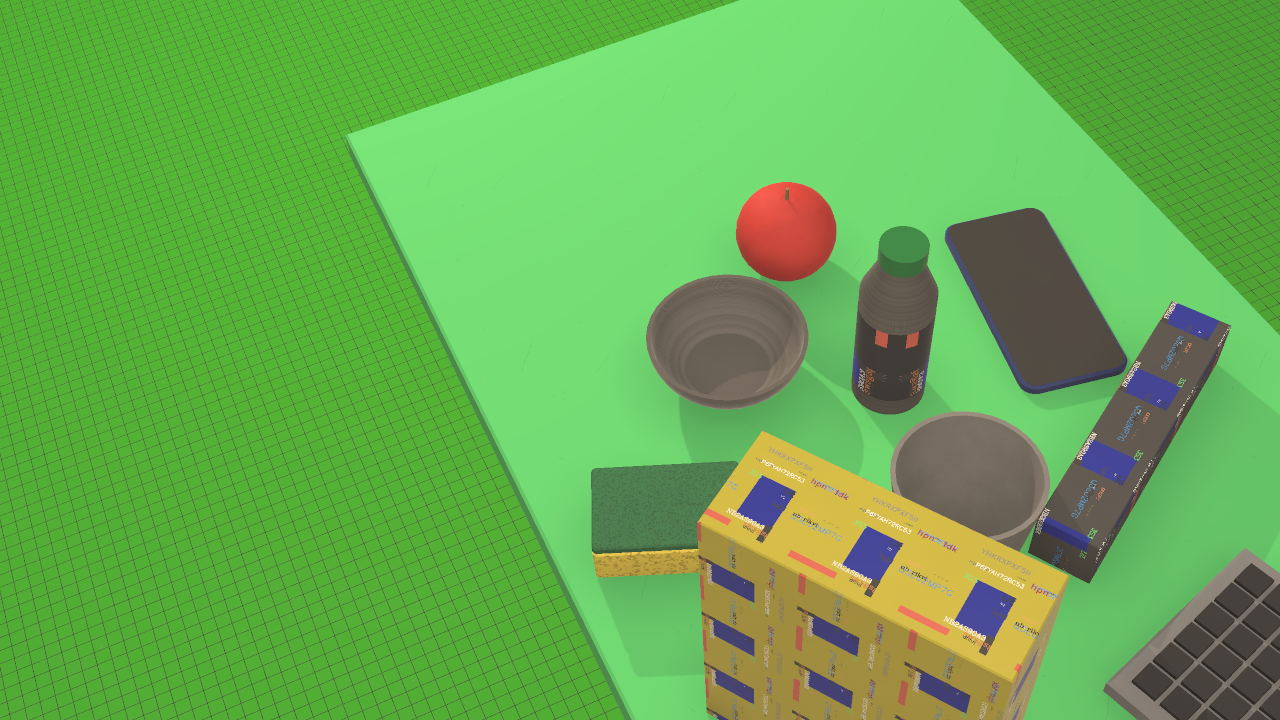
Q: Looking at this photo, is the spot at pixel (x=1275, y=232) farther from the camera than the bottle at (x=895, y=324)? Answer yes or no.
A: Yes
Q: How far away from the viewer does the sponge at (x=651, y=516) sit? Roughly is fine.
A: About 91cm
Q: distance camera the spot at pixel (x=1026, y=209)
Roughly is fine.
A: About 109cm
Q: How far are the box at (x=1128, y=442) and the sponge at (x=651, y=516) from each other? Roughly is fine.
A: About 29cm
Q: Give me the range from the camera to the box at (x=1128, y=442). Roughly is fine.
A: About 92cm
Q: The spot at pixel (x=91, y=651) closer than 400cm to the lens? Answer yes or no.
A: Yes
